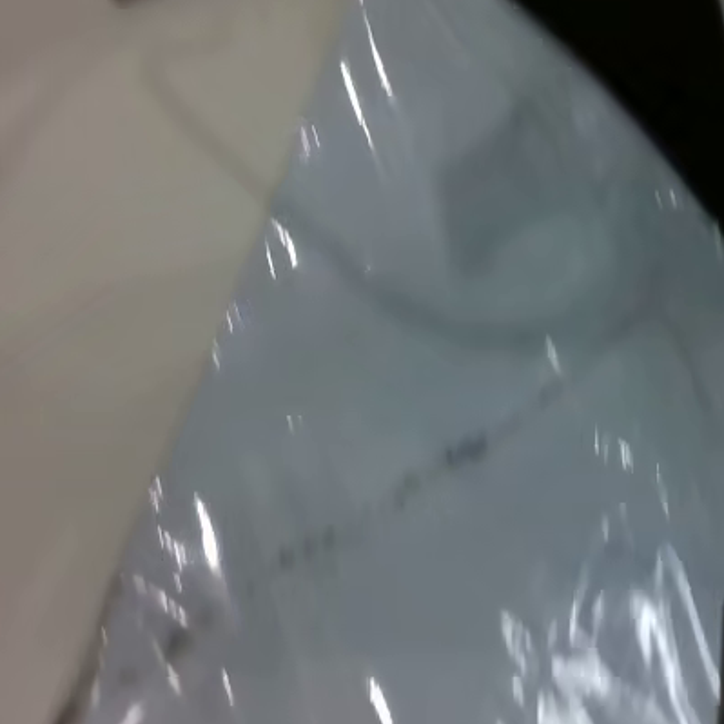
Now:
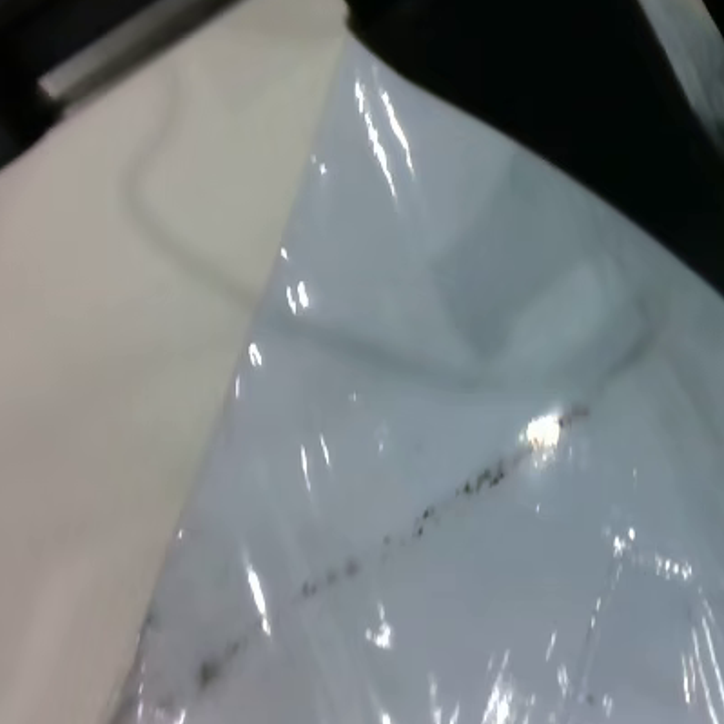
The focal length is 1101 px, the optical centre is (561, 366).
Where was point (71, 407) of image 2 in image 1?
[114, 404]
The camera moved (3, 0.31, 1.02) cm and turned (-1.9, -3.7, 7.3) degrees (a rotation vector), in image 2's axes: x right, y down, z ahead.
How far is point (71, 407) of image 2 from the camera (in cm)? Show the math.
In image 1: (114, 404)
Lens distortion: small
Without the rotation = (114, 404) rotated by (1.9, 3.7, -7.3) degrees = (201, 418)
Disparity in x = 201 - 71 = 130 px
Pixels from centre = 201 - 561 = -360 px
Depth = (focal length * move right - pixels from centre * move ahead) / disparity = (1101 * 3 - (-360) * 1.02) / 130 = (3303 - (-367.2)) / 130 = 3670.2 / 130 = 28.2 cm
